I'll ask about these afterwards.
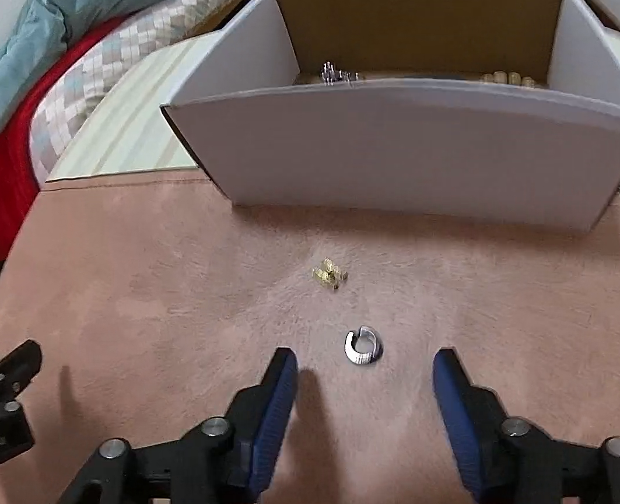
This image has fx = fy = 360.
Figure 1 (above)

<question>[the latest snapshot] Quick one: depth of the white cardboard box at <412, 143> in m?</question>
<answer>It's roughly 0.118 m from the lens.</answer>
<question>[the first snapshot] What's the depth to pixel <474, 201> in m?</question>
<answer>Around 0.136 m.</answer>
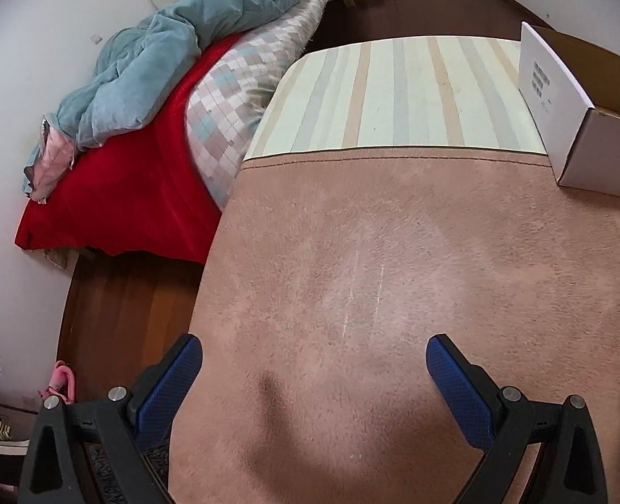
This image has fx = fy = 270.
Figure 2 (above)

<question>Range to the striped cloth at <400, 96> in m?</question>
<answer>Approximately 0.206 m.</answer>
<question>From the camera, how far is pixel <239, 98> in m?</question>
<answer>It's 0.302 m away.</answer>
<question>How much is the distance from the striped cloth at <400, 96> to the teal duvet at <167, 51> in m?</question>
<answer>It's about 0.312 m.</answer>
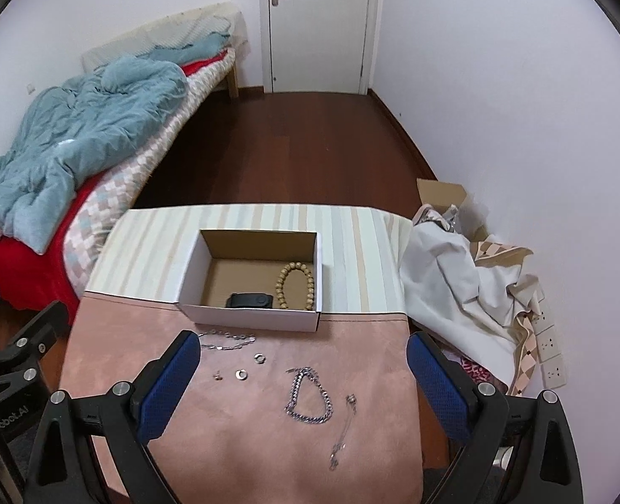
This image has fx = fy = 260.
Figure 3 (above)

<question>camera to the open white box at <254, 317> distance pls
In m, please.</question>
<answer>Maybe 0.306 m.</answer>
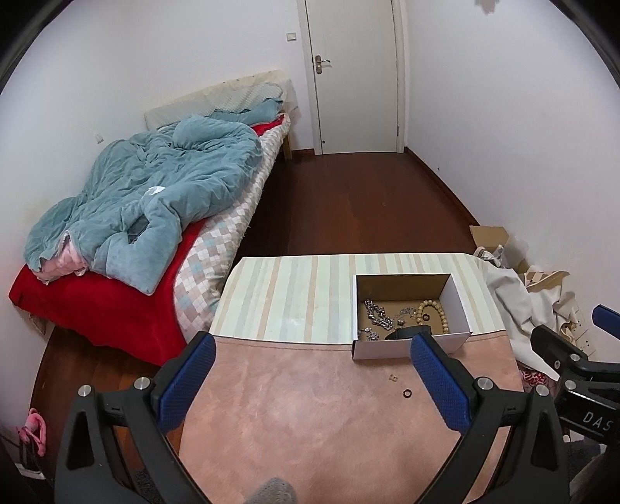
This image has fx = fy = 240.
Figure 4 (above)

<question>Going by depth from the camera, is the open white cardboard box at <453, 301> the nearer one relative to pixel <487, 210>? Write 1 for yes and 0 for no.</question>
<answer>1</answer>
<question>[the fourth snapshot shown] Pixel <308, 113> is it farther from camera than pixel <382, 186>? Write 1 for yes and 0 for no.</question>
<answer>1</answer>
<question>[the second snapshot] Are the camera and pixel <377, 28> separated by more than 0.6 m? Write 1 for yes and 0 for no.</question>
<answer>1</answer>
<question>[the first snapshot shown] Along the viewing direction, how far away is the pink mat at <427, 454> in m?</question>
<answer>0.108 m from the camera.</answer>
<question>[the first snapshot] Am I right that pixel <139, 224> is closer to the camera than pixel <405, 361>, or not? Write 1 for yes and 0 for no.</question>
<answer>0</answer>
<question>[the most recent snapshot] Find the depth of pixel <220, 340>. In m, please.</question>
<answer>0.395 m or so.</answer>
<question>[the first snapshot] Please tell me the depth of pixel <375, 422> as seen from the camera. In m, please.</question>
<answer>0.119 m, roughly.</answer>
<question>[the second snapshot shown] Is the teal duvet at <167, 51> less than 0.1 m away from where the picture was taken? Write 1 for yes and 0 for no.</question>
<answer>0</answer>
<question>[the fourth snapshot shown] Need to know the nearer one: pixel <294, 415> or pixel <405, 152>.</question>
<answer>Pretty sure it's pixel <294, 415>.</answer>
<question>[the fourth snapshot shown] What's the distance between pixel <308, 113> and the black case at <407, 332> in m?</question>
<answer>About 2.264 m apart.</answer>
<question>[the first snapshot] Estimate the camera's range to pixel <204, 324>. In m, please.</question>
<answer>The camera is 0.159 m from pixel <204, 324>.</answer>
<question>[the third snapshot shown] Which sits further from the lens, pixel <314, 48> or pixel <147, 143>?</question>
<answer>Pixel <314, 48> is the farther one.</answer>
